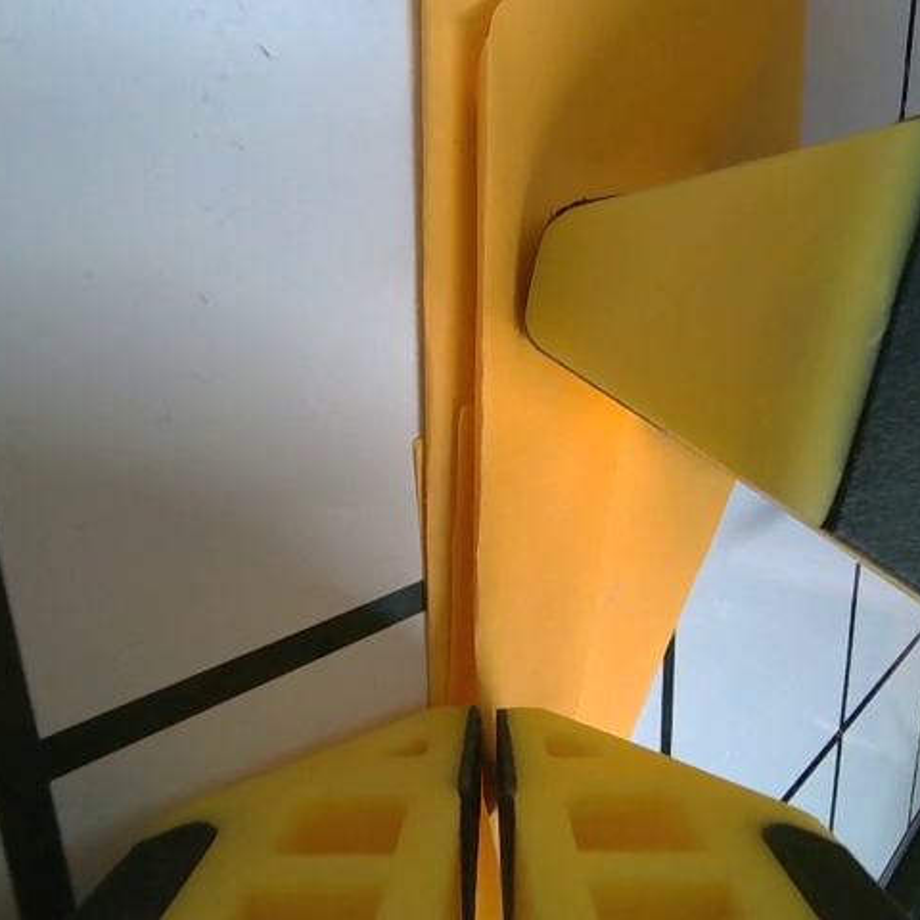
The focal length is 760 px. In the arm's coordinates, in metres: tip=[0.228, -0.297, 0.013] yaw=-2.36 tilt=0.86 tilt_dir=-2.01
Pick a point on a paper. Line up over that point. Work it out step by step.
Paper: at (597, 499)
Where the gripper would land: (456, 723)
Gap right in the picture ≈ 0.025 m
Gap up in the picture ≈ 0.026 m
Picture right, in the arm's axes = (cos(yaw), sin(yaw)) = (cos(-2.36), sin(-2.36)) = (-0.710, -0.704)
Picture up, in the arm's axes = (-sin(yaw), cos(yaw)) = (0.704, -0.710)
Move = gap right × picture right + gap up × picture up = 0.025 × (-0.710, -0.704) + 0.026 × (0.704, -0.710) = (0.001, -0.036) m
Goal = tip + move = (0.228, -0.297) + (0.001, -0.036) = (0.229, -0.333) m
Length of the move = √(0.001² + (-0.036)²) = 0.036 m
Lined up before the move (within 0.02 m)? 0.036 ≥ 0.02, so no
